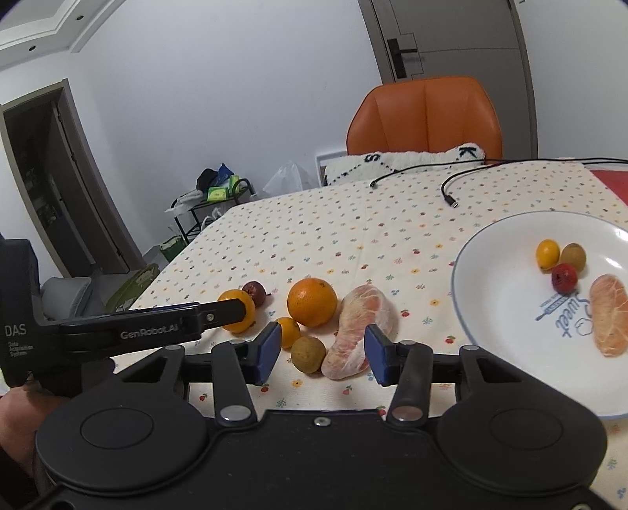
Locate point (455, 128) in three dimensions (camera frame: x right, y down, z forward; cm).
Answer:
(37.4, -36.6, 70.7)

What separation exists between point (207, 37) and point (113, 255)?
2.241 m

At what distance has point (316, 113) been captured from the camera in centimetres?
158.9

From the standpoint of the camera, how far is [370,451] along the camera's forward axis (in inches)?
1.82

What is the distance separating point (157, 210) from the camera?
229.8 centimetres

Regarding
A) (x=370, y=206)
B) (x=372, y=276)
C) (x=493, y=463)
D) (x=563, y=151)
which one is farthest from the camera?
(x=563, y=151)

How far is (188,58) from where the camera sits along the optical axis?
1479 mm

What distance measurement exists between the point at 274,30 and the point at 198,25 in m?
0.566

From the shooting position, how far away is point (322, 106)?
5.107 ft

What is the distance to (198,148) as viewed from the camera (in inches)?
73.92

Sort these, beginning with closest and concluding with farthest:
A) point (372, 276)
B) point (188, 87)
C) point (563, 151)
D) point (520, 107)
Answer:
point (372, 276) → point (563, 151) → point (520, 107) → point (188, 87)

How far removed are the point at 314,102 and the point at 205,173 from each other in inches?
34.75

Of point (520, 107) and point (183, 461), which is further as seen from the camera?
point (520, 107)

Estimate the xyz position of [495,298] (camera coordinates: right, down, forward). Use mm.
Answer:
(134, 31, 198)

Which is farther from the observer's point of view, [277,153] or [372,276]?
[277,153]

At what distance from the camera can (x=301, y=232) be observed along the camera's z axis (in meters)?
0.408

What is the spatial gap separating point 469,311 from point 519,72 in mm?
1750

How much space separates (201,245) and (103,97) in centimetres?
252.9

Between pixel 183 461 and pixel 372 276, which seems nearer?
pixel 183 461

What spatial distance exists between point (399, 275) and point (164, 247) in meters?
2.166

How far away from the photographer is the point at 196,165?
1.959 m

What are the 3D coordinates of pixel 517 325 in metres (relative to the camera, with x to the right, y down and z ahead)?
(0.142, 0.048, 0.176)

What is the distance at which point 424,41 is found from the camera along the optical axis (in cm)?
118.2
